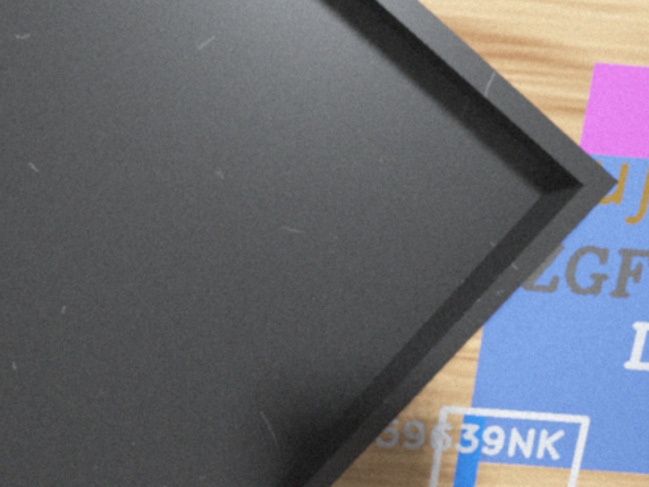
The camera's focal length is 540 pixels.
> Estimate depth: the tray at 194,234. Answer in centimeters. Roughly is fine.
13
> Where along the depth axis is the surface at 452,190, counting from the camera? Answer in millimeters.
121
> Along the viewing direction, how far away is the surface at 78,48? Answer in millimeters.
117
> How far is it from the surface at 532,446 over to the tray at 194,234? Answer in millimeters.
101
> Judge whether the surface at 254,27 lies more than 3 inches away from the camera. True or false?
True.
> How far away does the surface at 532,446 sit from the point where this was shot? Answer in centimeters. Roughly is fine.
14
